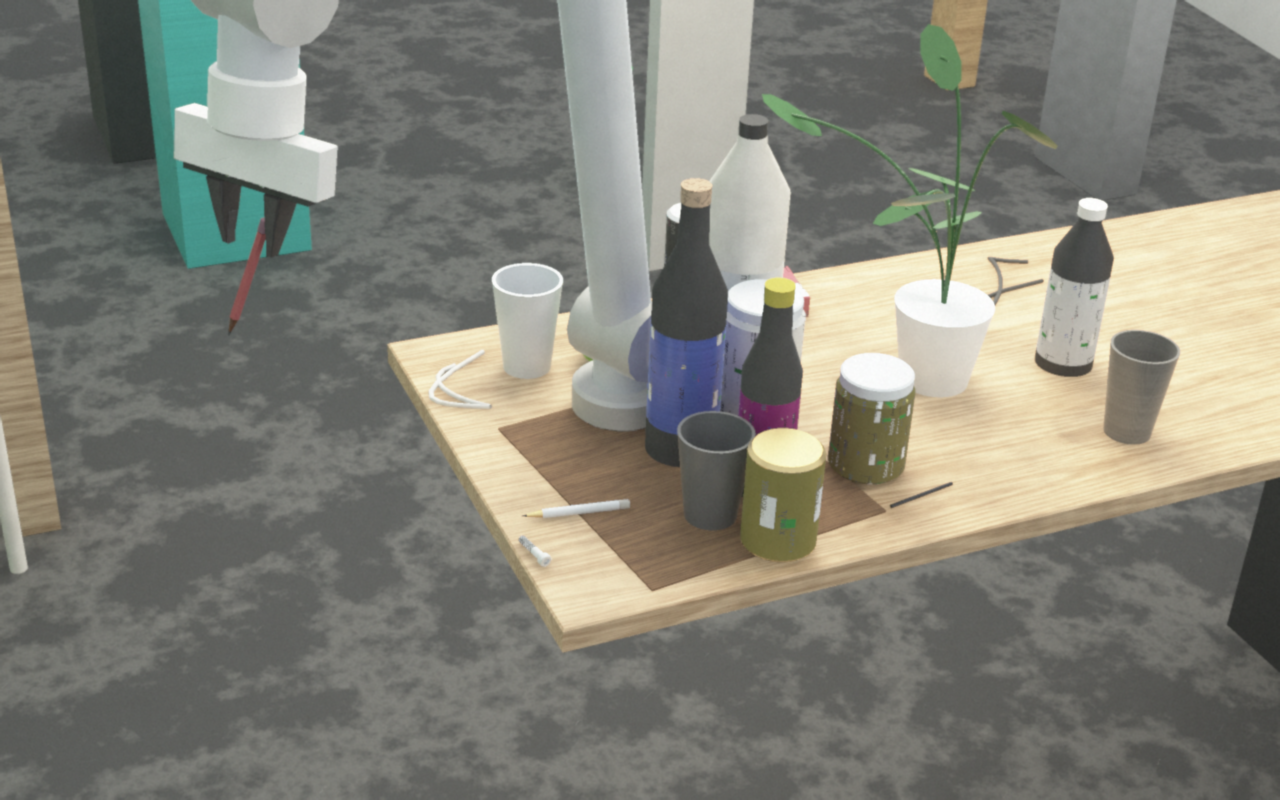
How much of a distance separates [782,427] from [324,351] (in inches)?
81.25

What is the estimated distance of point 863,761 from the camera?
2652mm

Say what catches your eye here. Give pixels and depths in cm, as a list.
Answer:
- pen (580, 509): 173.6 cm
- cup (1137, 383): 184.7 cm

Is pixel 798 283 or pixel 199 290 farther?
pixel 199 290

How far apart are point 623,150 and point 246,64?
0.457 metres

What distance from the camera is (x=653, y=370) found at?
5.845ft

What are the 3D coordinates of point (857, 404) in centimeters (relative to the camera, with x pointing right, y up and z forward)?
(21.7, -0.4, 175.6)

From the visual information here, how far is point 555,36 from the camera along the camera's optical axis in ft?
17.268

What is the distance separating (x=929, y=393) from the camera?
77.21 inches

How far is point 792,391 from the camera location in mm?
1710

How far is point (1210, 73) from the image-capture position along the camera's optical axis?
5206 millimetres

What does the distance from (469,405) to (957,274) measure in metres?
0.685

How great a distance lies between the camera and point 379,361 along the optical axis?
3603 millimetres

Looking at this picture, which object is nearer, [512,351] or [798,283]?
[512,351]

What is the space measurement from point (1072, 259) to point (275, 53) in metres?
0.970

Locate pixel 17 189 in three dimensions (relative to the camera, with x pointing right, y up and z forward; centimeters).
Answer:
(-149.2, 50.5, 422.8)

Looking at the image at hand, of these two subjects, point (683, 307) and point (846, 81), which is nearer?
point (683, 307)

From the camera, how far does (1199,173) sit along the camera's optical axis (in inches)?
180.18
